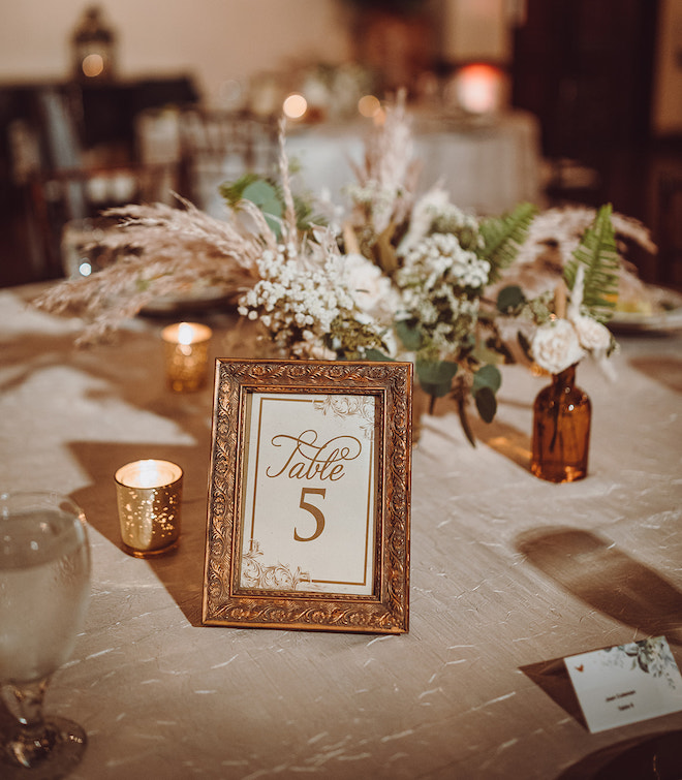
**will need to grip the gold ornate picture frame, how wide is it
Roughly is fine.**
Roughly 15 centimetres.

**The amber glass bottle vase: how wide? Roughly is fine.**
I'd estimate 5 centimetres.

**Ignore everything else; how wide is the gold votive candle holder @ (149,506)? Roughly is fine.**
I'd put it at 5 centimetres.

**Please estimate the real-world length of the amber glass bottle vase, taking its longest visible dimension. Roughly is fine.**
Maybe 10 centimetres.

